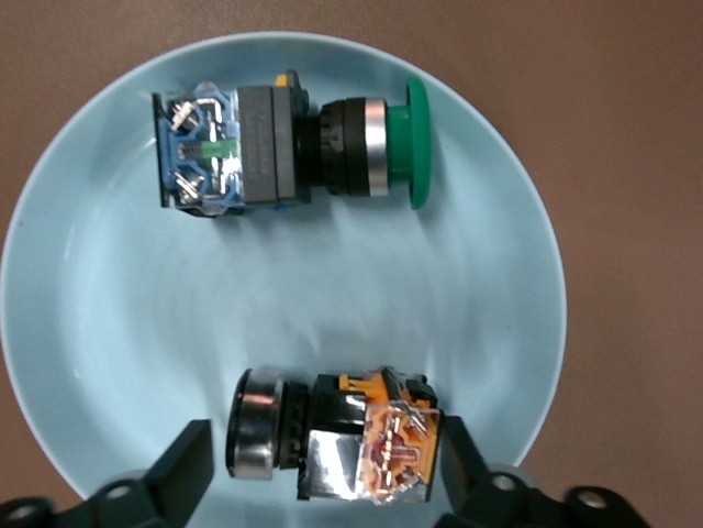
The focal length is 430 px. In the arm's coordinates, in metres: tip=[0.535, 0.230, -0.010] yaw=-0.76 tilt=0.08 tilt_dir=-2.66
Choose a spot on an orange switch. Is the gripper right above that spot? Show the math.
Orange switch: pixel (335, 435)
Going straight down, the gripper lands at: (328, 429)
Offset right in the image ≈ 0.005 m
Offset up in the image ≈ 0.015 m
Image right, in the arm's axes = (cos(yaw), sin(yaw)) = (cos(-0.76), sin(-0.76)) = (0.725, -0.689)
Image up, in the arm's axes = (-sin(yaw), cos(yaw)) = (0.689, 0.725)
Move = offset right × image right + offset up × image up = 0.005 × (0.725, -0.689) + 0.015 × (0.689, 0.725) = (0.014, 0.007) m
New position = tip + move = (0.535, 0.230) + (0.014, 0.007) = (0.549, 0.237) m
Distance to move = √(0.014² + 0.007²) = 0.016 m
Lined up (within 0.02 m)? 0.016 < 0.02, so yes
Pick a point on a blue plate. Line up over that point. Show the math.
Blue plate: pixel (65, 363)
Going straight down, the gripper lands at: (328, 429)
Offset right in the image ≈ -0.094 m
Offset up in the image ≈ 0.031 m
Image right, in the arm's axes = (cos(yaw), sin(yaw)) = (cos(-0.76), sin(-0.76)) = (0.725, -0.689)
Image up, in the arm's axes = (-sin(yaw), cos(yaw)) = (0.689, 0.725)
Move = offset right × image right + offset up × image up = -0.094 × (0.725, -0.689) + 0.031 × (0.689, 0.725) = (-0.047, 0.087) m
New position = tip + move = (0.535, 0.230) + (-0.047, 0.087) = (0.488, 0.317) m
Distance to move = √((-0.047)² + 0.087²) = 0.099 m
Already lined up (within 0.02 m)? 0.099 ≥ 0.02, so no
